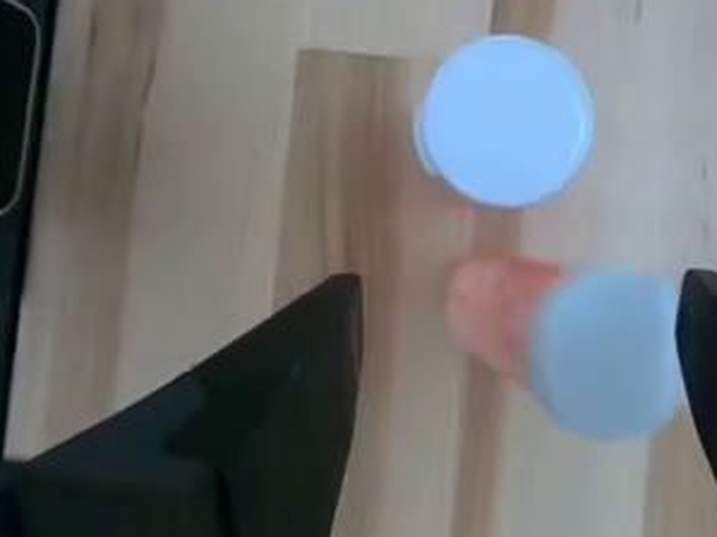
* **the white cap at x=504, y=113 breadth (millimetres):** 26
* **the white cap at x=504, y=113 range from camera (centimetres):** 11.7
